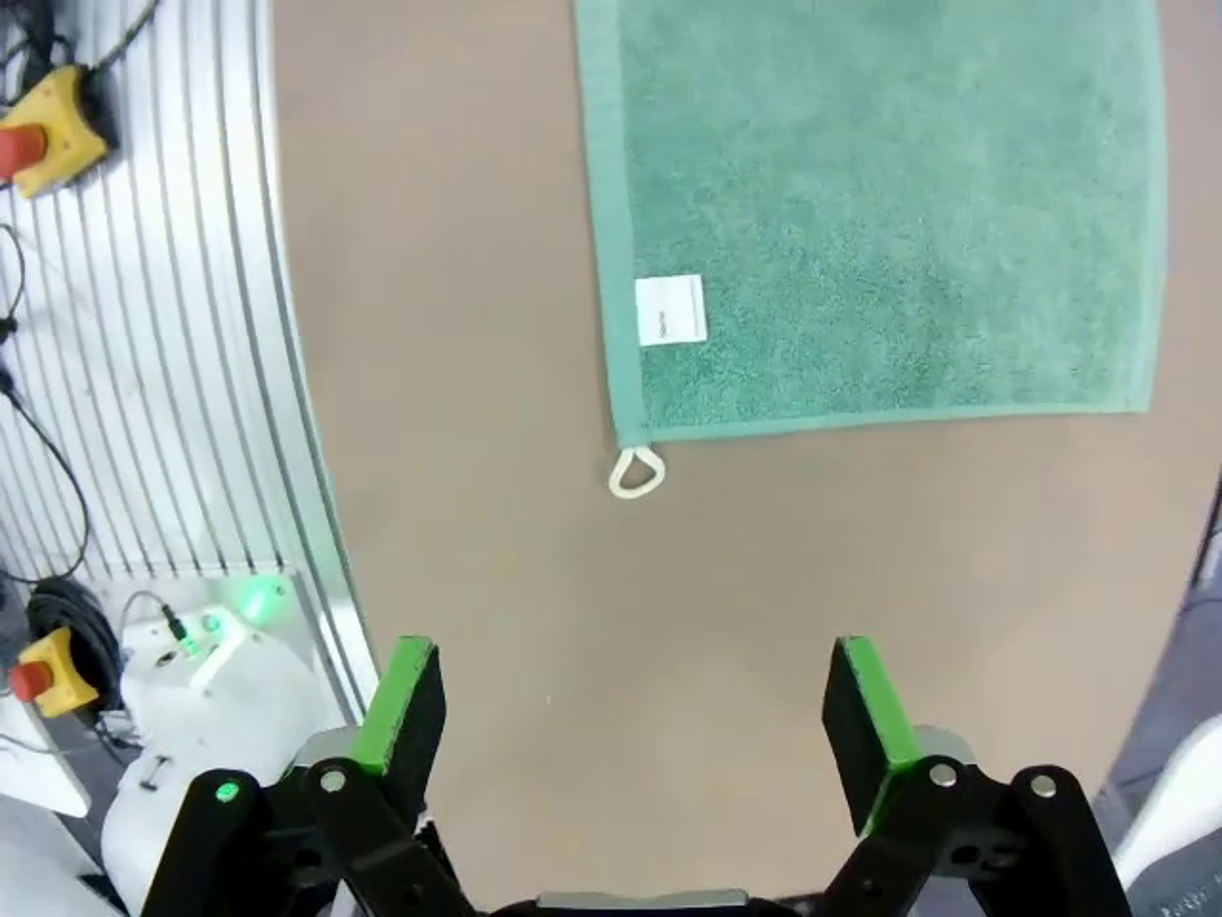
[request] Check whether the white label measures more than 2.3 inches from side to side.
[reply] No.
